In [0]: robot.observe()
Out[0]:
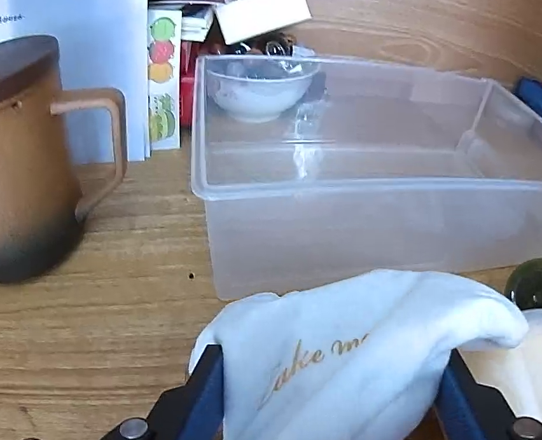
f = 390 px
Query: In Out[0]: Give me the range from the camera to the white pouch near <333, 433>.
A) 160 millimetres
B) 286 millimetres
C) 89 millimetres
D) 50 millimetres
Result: C) 89 millimetres
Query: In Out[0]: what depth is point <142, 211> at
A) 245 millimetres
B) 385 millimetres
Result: A) 245 millimetres
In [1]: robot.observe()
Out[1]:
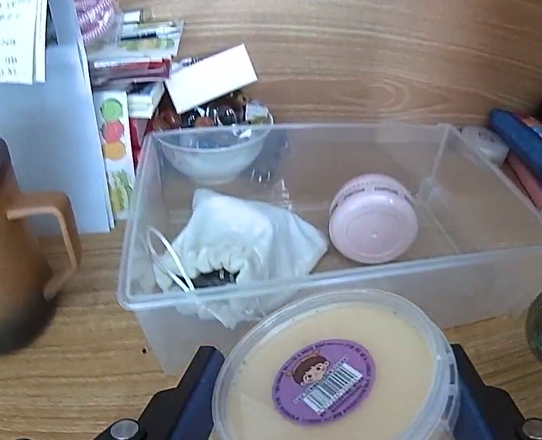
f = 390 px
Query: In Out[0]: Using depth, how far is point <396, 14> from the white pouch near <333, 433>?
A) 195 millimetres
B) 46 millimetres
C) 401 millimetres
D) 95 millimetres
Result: C) 401 millimetres
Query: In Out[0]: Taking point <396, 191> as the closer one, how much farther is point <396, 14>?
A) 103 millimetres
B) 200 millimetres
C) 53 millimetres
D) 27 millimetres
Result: B) 200 millimetres
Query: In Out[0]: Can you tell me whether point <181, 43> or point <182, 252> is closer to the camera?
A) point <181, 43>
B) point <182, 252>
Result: B) point <182, 252>
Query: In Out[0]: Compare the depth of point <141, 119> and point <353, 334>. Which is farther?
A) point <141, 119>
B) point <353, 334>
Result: A) point <141, 119>
